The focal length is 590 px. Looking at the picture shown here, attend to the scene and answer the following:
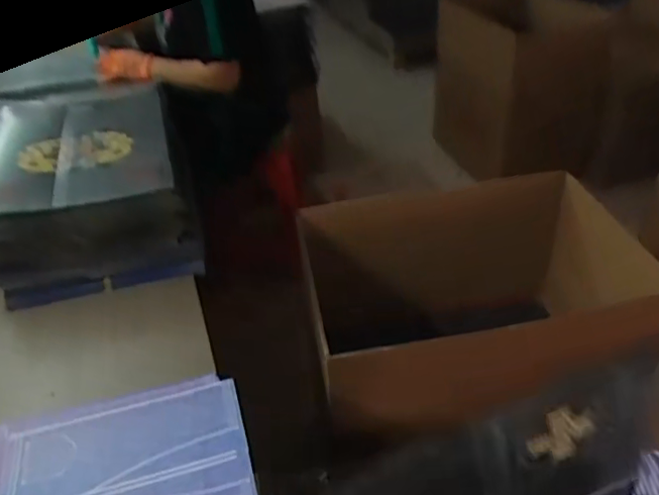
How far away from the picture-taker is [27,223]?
2.939ft

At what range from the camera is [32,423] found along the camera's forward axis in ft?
2.316

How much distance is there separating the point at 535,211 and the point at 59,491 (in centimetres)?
121.0

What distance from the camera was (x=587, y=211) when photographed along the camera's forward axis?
1.497 m

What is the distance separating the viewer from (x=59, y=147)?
104.6cm

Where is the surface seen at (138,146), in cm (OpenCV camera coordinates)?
(-32.6, -17.2, 101.7)

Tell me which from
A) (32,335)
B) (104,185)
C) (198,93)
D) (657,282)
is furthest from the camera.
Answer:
(198,93)

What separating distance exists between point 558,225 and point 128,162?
41.57 inches

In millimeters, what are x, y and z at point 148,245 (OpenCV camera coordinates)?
(-290, -2, 953)

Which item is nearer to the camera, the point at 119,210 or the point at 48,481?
the point at 48,481

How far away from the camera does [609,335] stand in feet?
3.172

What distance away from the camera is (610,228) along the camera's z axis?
1.542m

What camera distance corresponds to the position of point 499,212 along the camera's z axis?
145.0cm

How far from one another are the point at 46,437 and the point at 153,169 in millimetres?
458

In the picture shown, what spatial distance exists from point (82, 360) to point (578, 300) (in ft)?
4.263

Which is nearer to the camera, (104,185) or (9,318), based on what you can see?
(9,318)

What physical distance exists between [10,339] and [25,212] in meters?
0.188

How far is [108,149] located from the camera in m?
1.034

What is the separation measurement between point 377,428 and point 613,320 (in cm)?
43.3

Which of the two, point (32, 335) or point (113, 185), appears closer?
point (32, 335)

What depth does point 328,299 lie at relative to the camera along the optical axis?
1.465m

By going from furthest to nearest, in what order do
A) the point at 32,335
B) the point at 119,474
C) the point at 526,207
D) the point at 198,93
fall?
the point at 198,93 → the point at 526,207 → the point at 32,335 → the point at 119,474

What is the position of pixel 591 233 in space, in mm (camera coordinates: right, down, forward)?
(694, -36, 1538)
